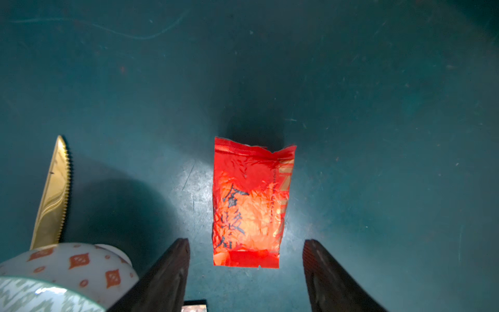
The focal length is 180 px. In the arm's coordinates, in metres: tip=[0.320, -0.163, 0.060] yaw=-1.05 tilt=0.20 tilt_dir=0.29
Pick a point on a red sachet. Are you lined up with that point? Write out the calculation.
Red sachet: pixel (252, 172)
Going straight down, the gripper lands at: (245, 220)
Offset right in the picture ≈ 0.004 m
Offset up in the picture ≈ 0.031 m
Picture right, in the arm's axes = (cos(yaw), sin(yaw)) = (cos(-1.05), sin(-1.05)) = (0.498, -0.867)
Picture up, in the arm's axes = (-sin(yaw), cos(yaw)) = (0.867, 0.498)
Move = offset right × picture right + offset up × picture up = 0.004 × (0.498, -0.867) + 0.031 × (0.867, 0.498) = (0.029, 0.012) m
New position = tip + move = (0.320, -0.163) + (0.029, 0.012) = (0.349, -0.151) m
Length of the move = √(0.029² + 0.012²) = 0.031 m
Lined up (within 0.02 m)? 0.031 ≥ 0.02, so no
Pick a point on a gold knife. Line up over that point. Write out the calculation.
Gold knife: pixel (51, 216)
Going straight down, the gripper lands at: (245, 220)
Offset right in the picture ≈ -0.156 m
Offset up in the picture ≈ -0.011 m, after correcting for the viewing angle (in raw pixels, the point is above the landing spot)
Picture right, in the arm's axes = (cos(yaw), sin(yaw)) = (cos(-1.05), sin(-1.05)) = (0.498, -0.867)
Picture up, in the arm's axes = (-sin(yaw), cos(yaw)) = (0.867, 0.498)
Move = offset right × picture right + offset up × picture up = -0.156 × (0.498, -0.867) + (-0.011) × (0.867, 0.498) = (-0.087, 0.130) m
New position = tip + move = (0.320, -0.163) + (-0.087, 0.130) = (0.233, -0.033) m
Length of the move = √((-0.087)² + 0.130²) = 0.156 m
Lined up before the move (within 0.02 m)? 0.156 ≥ 0.02, so no
